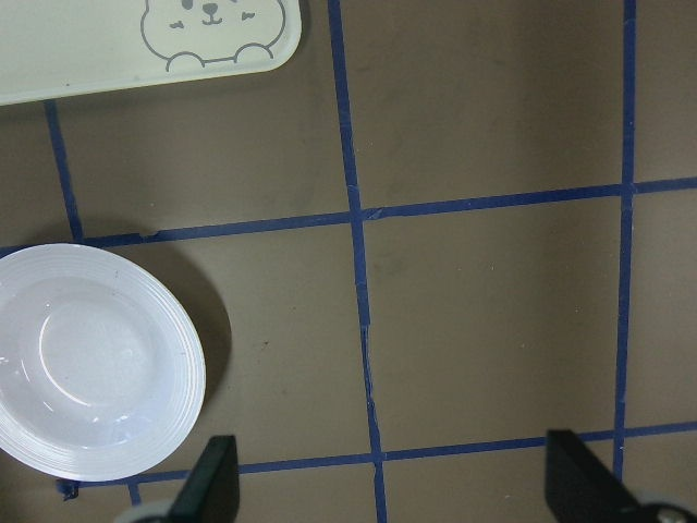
### Side offset from my fingertips to the white round plate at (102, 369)?
left 24.5 cm

### How far in front of the end effector tip, along its axis, is the white round plate?
around 30.5 cm

